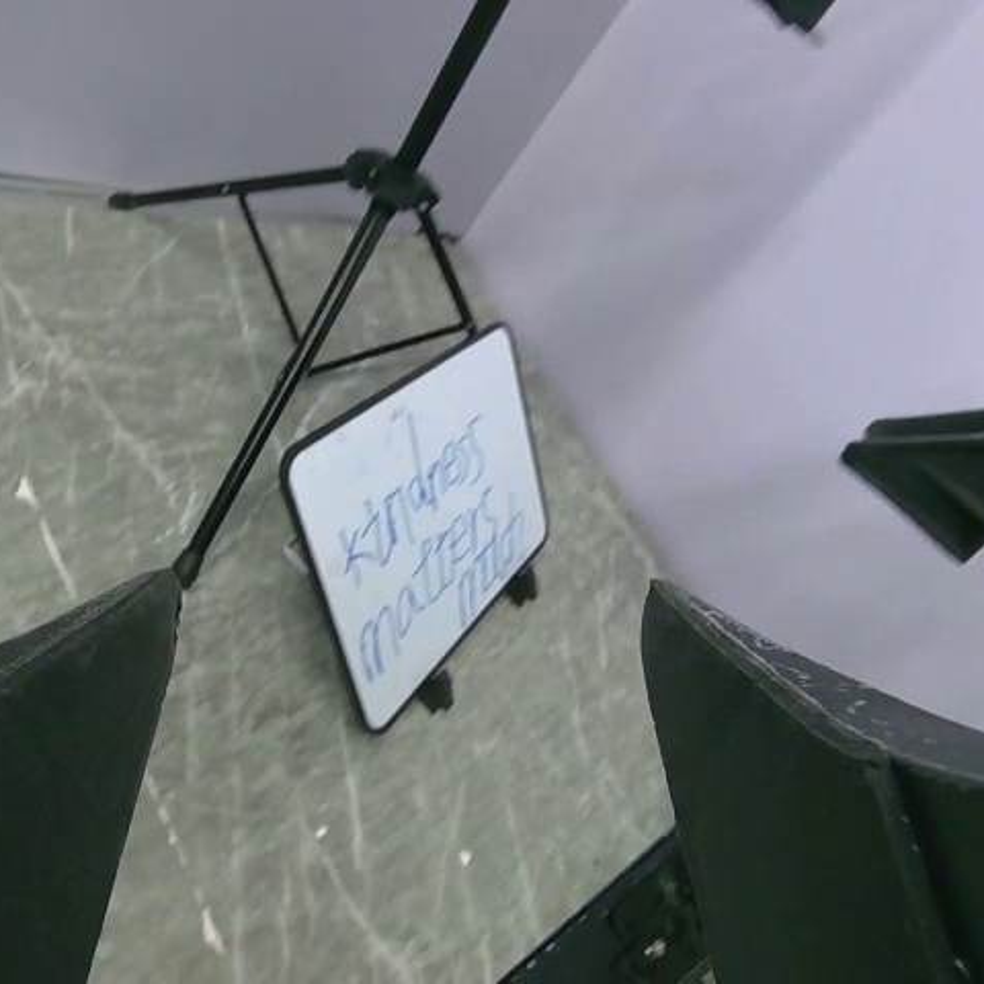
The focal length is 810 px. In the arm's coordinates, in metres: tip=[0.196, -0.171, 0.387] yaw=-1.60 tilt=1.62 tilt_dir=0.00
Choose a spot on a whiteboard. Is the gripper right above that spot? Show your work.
Whiteboard: at (415, 497)
Spot straight below the gripper: (30, 980)
Offset right in the image: about 0.140 m
Offset up in the image: about 0.300 m
Image right, in the arm's axes = (cos(yaw), sin(yaw)) = (cos(-1.60), sin(-1.60)) = (-0.029, -1.000)
Image up, in the arm's axes = (-sin(yaw), cos(yaw)) = (1.000, -0.029)
Move = offset right * image right + offset up * image up = 0.140 * (-0.029, -1.000) + 0.300 * (1.000, -0.029) = (0.296, -0.149) m
Target = tip + move = (0.196, -0.171) + (0.296, -0.149) = (0.492, -0.320) m
Distance to move = sqrt(0.296^2 + (-0.149)^2) = 0.331 m
Lined up (within 0.02 m)? 0.331 >= 0.02, so no
